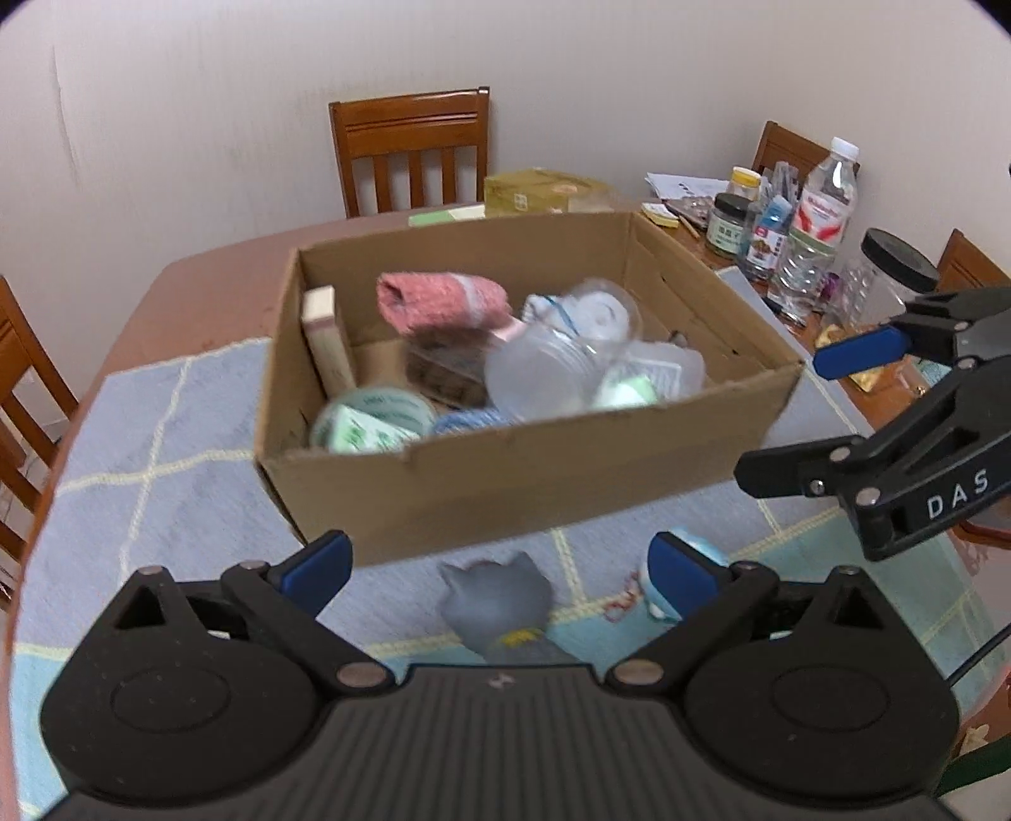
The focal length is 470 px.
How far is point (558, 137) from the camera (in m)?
1.077
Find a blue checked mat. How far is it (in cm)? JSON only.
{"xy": [158, 443], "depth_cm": 31.5}
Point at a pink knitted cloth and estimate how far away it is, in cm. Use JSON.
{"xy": [443, 300], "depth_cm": 30.9}
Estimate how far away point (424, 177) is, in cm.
105.6
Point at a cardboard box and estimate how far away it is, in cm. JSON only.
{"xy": [527, 475], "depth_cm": 21.7}
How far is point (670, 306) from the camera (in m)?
0.354
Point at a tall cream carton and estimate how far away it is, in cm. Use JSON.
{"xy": [326, 338], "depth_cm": 30.6}
